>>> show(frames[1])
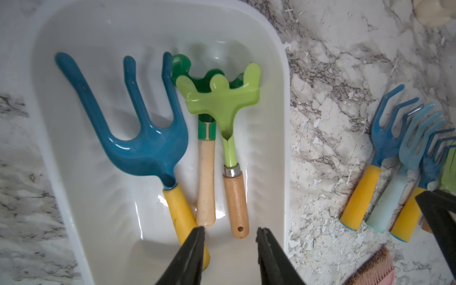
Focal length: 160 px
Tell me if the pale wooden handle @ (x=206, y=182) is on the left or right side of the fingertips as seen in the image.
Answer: left
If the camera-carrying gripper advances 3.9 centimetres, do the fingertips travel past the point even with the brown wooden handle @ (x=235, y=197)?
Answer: no
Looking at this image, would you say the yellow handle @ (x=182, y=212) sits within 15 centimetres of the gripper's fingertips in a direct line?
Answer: yes
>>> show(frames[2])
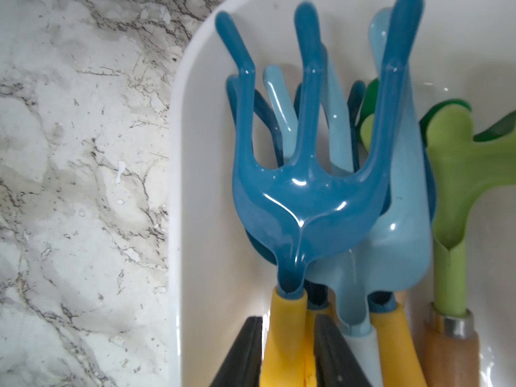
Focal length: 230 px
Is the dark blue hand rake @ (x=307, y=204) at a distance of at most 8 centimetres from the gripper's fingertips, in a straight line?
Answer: yes
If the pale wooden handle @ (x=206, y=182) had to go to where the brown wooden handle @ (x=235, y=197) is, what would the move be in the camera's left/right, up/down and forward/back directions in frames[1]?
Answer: right by 3.2 centimetres, down by 1.7 centimetres, forward by 0.7 centimetres
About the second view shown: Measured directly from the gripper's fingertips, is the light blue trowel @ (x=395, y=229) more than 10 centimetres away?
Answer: no
